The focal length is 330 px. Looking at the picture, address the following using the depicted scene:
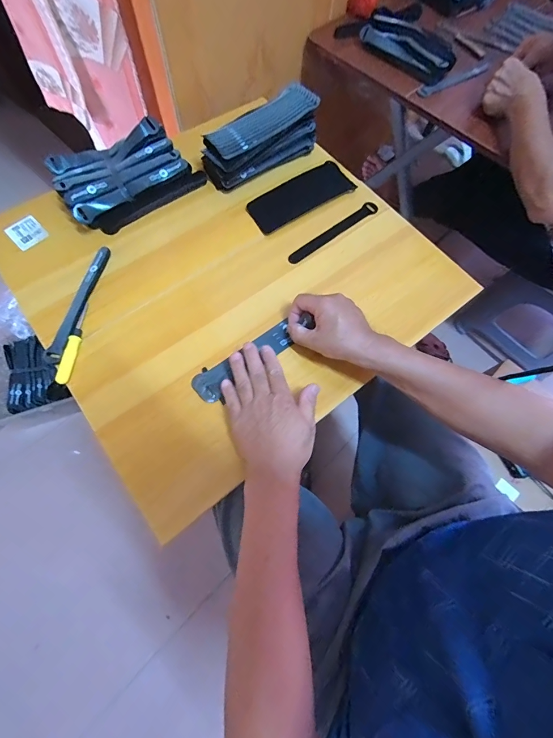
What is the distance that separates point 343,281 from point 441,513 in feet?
1.205

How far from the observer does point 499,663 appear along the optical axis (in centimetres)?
22.1

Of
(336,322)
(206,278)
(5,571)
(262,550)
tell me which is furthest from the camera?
(5,571)

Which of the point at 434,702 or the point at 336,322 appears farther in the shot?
the point at 336,322

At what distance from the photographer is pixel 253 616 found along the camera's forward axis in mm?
298

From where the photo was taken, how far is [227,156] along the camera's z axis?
545 mm

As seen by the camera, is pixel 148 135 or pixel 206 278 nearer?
pixel 206 278

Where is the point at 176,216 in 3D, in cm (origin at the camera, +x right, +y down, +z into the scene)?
(-17.0, -25.9, 56.5)

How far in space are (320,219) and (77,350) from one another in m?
0.446

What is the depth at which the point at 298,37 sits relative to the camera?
2.642 feet

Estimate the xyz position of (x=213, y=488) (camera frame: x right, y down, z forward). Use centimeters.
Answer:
(-8.0, 15.2, 42.3)

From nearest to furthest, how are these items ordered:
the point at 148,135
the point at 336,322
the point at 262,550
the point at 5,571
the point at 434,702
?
1. the point at 434,702
2. the point at 262,550
3. the point at 336,322
4. the point at 148,135
5. the point at 5,571

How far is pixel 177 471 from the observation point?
0.424m

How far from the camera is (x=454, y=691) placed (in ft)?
0.740

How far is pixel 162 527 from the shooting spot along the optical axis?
389mm

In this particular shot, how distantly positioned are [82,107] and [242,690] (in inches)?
38.03

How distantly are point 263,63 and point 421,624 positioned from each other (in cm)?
98.1

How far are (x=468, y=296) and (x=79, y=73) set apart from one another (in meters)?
0.811

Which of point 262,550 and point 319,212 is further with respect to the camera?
point 319,212

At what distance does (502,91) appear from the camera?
1.948ft

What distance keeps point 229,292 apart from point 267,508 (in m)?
0.311

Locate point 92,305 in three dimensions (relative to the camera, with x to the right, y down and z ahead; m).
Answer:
(-0.272, -0.094, 0.492)

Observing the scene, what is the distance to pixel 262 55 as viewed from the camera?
27.30 inches
